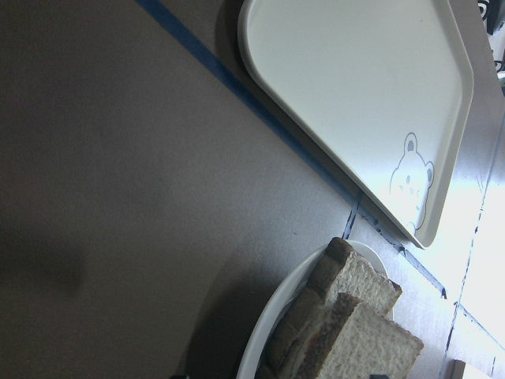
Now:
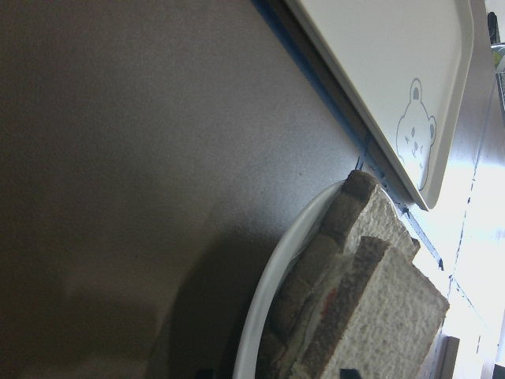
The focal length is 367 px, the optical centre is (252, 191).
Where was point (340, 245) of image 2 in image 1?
[322, 299]
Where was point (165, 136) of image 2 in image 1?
[184, 223]
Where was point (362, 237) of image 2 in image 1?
[339, 293]
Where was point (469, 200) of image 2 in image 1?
[476, 230]
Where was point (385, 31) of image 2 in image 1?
[376, 100]
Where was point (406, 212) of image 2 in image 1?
[402, 250]
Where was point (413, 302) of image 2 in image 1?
[385, 344]
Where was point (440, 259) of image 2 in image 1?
[443, 288]
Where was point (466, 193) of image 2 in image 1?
[473, 223]
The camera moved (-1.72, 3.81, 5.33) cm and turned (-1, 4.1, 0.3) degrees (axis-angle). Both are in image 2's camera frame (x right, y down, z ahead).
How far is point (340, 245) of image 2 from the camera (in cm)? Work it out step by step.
Match in image 1: (322, 299)
Lens distortion: small
Without the rotation = (322, 299) rotated by (1, -4.1, -0.3) degrees = (295, 291)
Shift in y = 291 - 245 = 46 px
Pixels from centre = 291 - 191 = 100 px
Depth = (focal length * move down - pixels from centre * move ahead) / shift = (367 * 3.81 - 100 * 5.33) / 46 = (1398.27 - 533) / 46 = 865.27 / 46 = 18.8 cm
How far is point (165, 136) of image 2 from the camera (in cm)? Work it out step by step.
Match in image 1: (184, 223)
Lens distortion: small
Without the rotation = (184, 223) rotated by (1, -4.1, -0.3) degrees = (157, 217)
Shift in y = 217 - 136 = 81 px
Pixels from centre = 217 - 191 = 26 px
Depth = (focal length * move down - pixels from centre * move ahead) / shift = (367 * 3.81 - 26 * 5.33) / 81 = (1398.27 - 138.58) / 81 = 1259.69 / 81 = 15.6 cm
